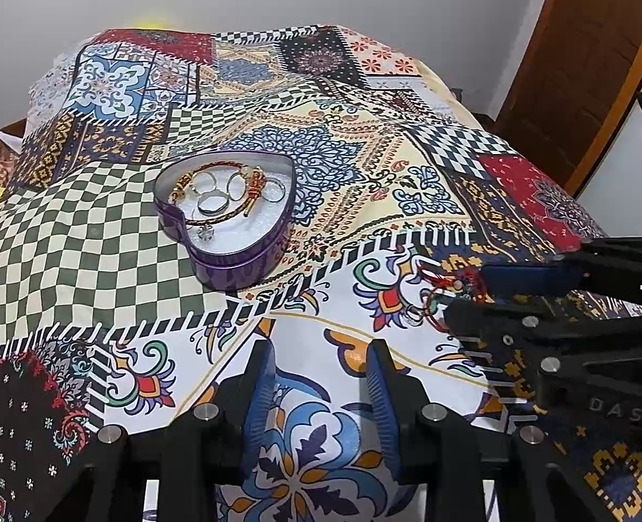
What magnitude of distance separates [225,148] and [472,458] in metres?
0.283

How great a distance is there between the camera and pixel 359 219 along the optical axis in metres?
0.207

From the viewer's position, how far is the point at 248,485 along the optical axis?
0.115 m

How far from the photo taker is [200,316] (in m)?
0.181

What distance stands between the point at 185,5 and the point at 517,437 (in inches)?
56.64

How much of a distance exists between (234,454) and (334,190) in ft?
0.667

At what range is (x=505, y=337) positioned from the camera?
0.118 meters

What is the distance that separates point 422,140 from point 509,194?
0.104 meters

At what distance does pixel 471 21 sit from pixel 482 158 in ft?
5.569

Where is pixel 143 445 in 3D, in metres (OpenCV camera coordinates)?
(-0.045, 0.047, 0.066)

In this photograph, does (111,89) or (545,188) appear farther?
(111,89)

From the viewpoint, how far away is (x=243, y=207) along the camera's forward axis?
19.7 centimetres

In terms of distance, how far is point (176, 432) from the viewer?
0.222ft

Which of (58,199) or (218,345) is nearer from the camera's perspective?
(218,345)

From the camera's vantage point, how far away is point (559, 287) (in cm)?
13.8

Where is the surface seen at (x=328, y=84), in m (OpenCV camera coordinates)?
(0.010, -0.244, 0.410)

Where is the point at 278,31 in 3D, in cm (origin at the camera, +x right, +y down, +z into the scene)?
(-9.6, -52.3, 61.5)

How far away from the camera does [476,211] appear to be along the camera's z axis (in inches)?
9.00

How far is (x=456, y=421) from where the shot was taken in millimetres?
72

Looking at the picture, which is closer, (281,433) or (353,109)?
(281,433)

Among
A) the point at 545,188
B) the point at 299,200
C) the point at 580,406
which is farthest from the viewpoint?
the point at 545,188

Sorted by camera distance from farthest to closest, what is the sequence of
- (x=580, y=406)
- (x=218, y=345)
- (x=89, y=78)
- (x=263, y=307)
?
(x=89, y=78) → (x=263, y=307) → (x=218, y=345) → (x=580, y=406)

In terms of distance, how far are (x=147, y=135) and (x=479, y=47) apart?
1949 mm
